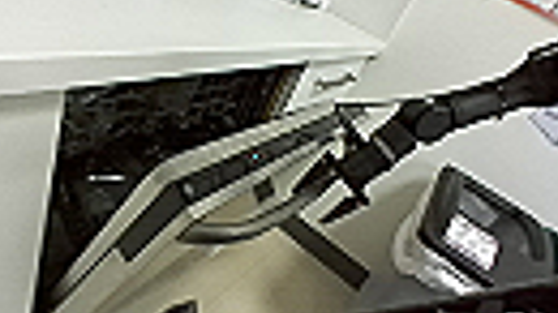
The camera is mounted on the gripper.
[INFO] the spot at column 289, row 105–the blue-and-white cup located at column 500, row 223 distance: Not in the image.
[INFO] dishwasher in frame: Yes.
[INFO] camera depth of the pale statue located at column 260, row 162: Not in view.
